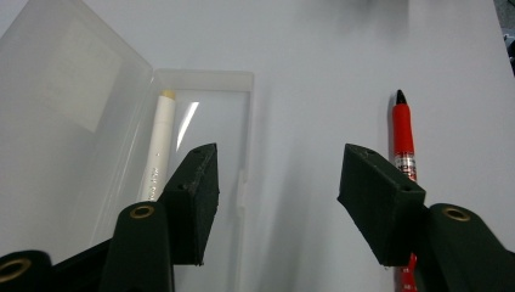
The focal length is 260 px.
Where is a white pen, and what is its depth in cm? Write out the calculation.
Pixel: (159, 142)
Opposite edges: (149, 144), (171, 147)
Size in pixels = √((171 - 149)² + (147 - 144)²) = 22 px
Physical size ≈ 1.4 cm
Distance from the camera = focal length × physical size / size in pixels = 260 × 1.4 / 22 = 16.5 cm
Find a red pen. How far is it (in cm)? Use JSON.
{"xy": [403, 138], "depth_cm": 17.0}
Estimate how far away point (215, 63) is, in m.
0.216
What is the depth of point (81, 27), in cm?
14.5
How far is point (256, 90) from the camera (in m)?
0.203
